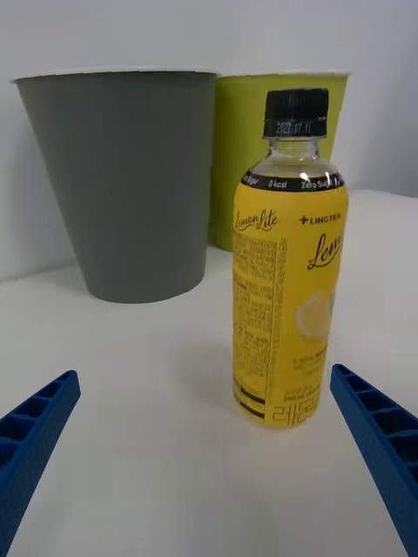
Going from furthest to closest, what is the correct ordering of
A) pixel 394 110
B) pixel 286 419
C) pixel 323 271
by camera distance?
pixel 394 110 > pixel 286 419 > pixel 323 271

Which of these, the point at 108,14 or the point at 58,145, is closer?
the point at 58,145

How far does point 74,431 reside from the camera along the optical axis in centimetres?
24.1

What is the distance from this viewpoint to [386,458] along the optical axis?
9.0 cm

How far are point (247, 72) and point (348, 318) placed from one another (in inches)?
16.40

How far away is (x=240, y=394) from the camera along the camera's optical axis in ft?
0.791

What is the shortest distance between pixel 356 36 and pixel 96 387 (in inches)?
28.74

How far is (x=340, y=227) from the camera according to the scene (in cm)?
17.6

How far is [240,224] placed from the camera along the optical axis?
0.606ft

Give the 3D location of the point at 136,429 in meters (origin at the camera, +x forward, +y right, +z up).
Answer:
(0.241, -0.051, -0.106)

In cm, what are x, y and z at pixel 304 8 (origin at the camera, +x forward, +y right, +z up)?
(54.6, 15.6, 43.9)

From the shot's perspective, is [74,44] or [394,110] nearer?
[74,44]

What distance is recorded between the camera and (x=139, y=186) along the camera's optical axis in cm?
32.2

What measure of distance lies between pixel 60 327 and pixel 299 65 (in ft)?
1.848

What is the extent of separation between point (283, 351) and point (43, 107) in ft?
0.923

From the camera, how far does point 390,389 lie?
26.8 centimetres

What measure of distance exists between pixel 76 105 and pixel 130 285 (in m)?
0.180

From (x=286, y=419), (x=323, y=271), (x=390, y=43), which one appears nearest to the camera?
(x=323, y=271)

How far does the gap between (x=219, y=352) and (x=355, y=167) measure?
61.9 centimetres

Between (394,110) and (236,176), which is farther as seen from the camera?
(394,110)

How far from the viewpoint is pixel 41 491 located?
0.204 m

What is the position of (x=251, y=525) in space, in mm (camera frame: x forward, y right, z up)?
(185, 24, -134)

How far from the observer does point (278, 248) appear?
17.4 cm
